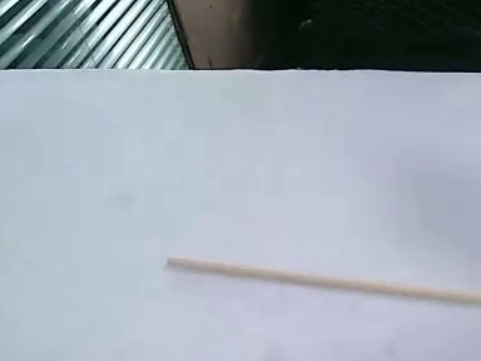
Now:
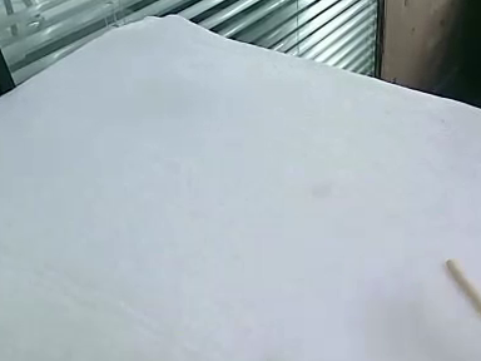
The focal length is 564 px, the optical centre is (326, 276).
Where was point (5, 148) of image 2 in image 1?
out of view
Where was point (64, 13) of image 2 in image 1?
out of view
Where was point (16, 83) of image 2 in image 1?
out of view
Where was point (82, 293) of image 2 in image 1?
out of view
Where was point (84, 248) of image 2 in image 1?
out of view
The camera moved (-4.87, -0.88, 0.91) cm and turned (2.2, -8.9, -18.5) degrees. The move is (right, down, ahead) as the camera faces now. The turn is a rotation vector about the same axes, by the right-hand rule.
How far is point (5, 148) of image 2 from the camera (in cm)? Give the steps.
Match in image 1: out of view, so can't triangulate
Depth: about 43.3 cm
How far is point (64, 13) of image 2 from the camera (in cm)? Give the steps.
Match in image 1: out of view, so can't triangulate
Depth: about 54.4 cm
